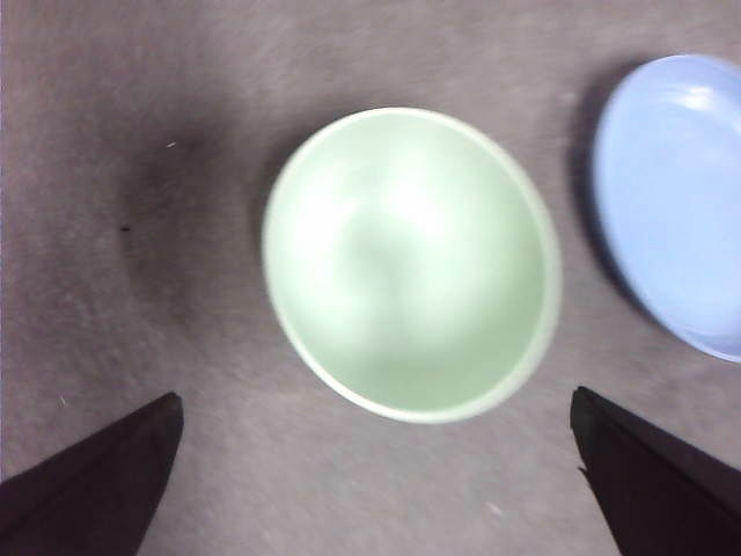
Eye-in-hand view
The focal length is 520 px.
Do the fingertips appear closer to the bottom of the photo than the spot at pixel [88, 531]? No.
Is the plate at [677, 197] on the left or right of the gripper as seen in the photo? Right.
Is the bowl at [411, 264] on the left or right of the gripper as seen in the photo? Right.
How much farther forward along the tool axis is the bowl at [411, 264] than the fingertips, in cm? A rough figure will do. 17 centimetres.
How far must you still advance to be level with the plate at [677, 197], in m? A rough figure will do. 0.24 metres.
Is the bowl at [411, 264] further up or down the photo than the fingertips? Up.
